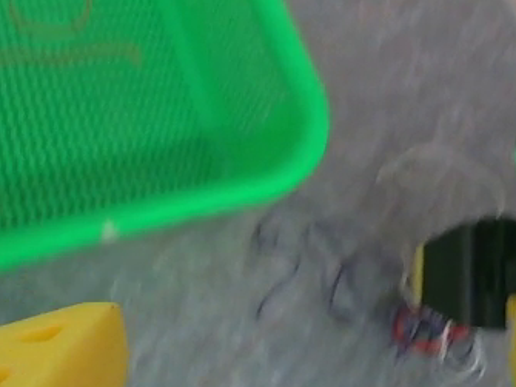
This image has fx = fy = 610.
Is the green basket at (288, 142) inside 20 cm of the manipulator's finger tips? (yes/no)

No.

